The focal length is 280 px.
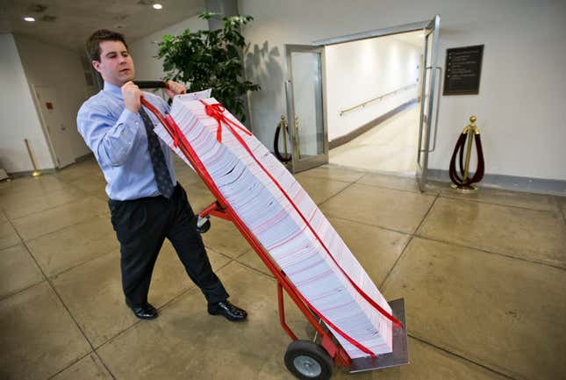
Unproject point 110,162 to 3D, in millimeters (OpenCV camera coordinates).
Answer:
(-736, -116, 1208)

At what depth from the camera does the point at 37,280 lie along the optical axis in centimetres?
242

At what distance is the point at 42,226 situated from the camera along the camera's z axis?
11.6 ft

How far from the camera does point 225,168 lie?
1086mm

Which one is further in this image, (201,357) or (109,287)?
(109,287)

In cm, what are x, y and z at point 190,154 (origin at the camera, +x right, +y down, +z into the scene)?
(-37, -14, 114)

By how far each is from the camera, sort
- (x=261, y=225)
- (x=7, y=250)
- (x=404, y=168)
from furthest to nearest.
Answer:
(x=404, y=168) > (x=7, y=250) > (x=261, y=225)

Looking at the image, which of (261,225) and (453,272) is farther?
(453,272)

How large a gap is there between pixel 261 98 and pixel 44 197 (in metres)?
4.23

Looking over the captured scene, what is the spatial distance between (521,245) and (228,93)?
441 cm

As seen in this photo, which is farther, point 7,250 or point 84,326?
point 7,250

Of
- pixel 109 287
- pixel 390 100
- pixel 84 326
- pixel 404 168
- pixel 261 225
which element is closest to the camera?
pixel 261 225

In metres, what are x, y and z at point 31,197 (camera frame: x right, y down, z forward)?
(-4.37, 0.12, 4.92)

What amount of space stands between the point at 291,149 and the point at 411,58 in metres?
10.5

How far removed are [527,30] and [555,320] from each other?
3.10 metres

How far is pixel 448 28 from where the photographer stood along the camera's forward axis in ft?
11.4

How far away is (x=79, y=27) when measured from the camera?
6.02m

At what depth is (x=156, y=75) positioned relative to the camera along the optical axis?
7816mm

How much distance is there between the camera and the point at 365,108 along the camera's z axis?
309 inches

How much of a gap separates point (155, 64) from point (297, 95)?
4.79m

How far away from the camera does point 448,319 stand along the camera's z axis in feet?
5.61

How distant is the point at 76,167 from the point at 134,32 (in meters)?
3.67

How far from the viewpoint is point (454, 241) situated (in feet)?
8.22
